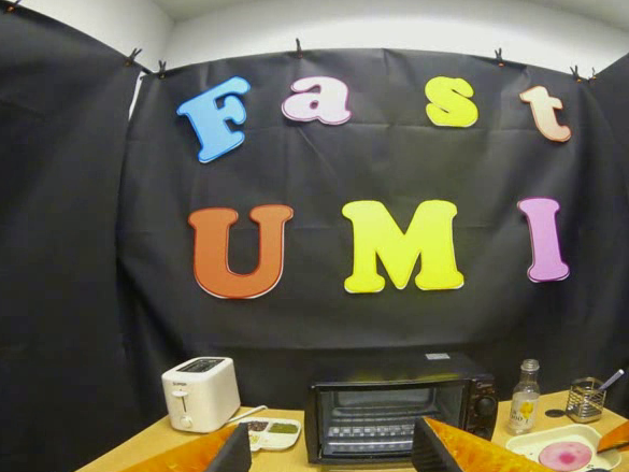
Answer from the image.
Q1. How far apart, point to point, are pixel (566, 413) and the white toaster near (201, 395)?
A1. About 83.4 cm

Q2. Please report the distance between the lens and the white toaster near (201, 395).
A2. About 61.3 cm

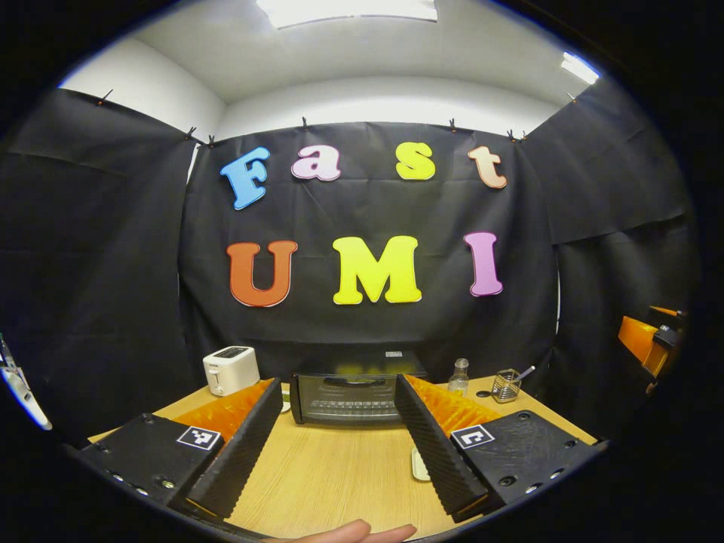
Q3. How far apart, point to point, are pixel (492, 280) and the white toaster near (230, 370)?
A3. About 102.1 cm

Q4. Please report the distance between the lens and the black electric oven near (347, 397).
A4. About 49.8 cm

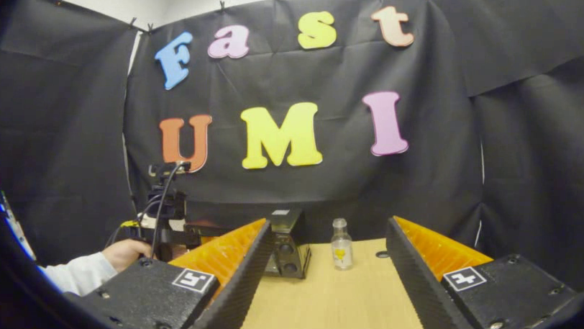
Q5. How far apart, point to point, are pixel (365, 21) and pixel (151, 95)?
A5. About 133.4 cm

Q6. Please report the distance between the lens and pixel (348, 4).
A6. About 99.5 cm

